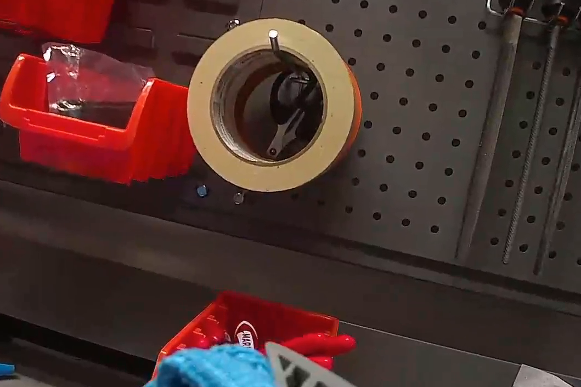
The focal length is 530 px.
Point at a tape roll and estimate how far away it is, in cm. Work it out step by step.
Position in the image: (229, 123)
Opposite edges: (220, 36), (320, 174)
Size in the image = √((320 − 220)² + (174 − 36)²) = 170 px
True size ≈ 11.7 cm
Depth = focal length × true size ÷ size in the image = 530 × 11.7 ÷ 170 = 36.5 cm
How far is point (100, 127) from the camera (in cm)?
33.8
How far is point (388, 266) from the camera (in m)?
0.47
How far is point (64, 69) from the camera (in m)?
0.38
